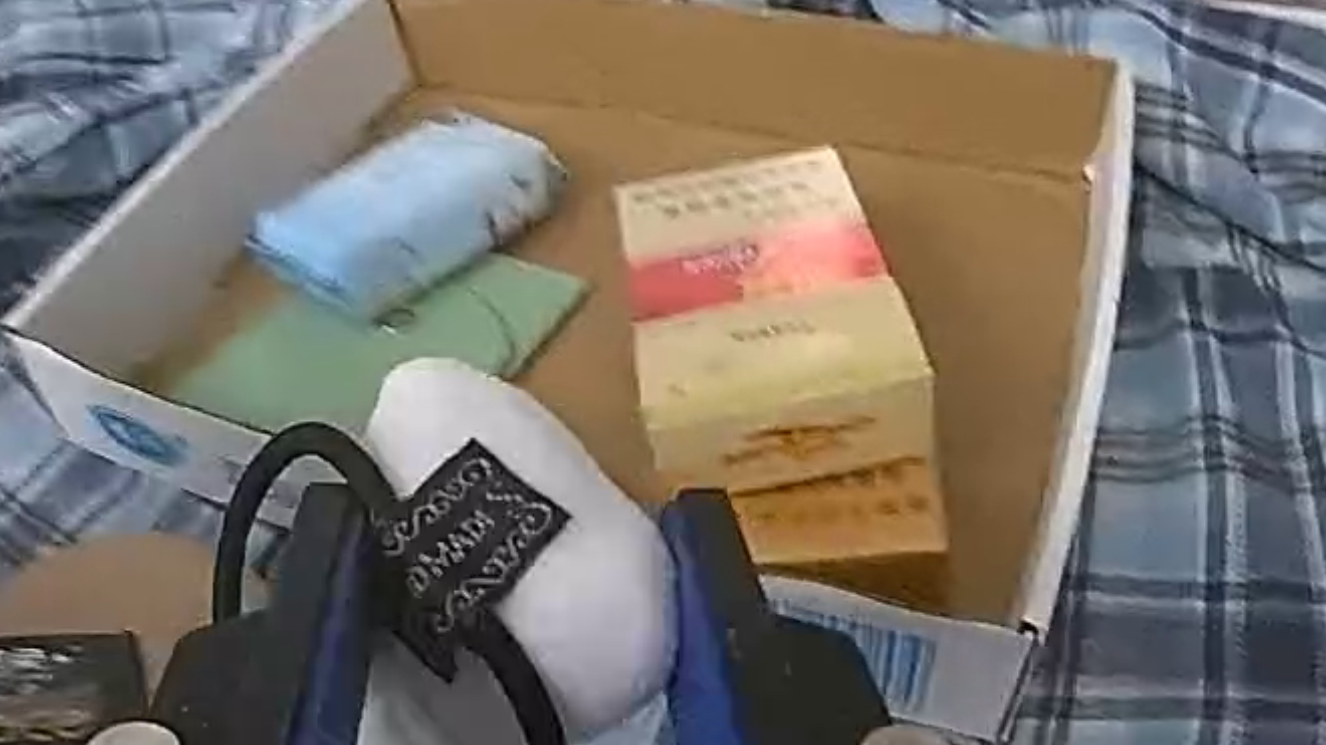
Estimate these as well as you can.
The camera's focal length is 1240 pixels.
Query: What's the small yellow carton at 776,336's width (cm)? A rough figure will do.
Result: 6
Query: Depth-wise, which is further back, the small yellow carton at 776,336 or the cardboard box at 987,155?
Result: cardboard box
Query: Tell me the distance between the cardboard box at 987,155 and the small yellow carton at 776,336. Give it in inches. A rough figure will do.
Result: 5
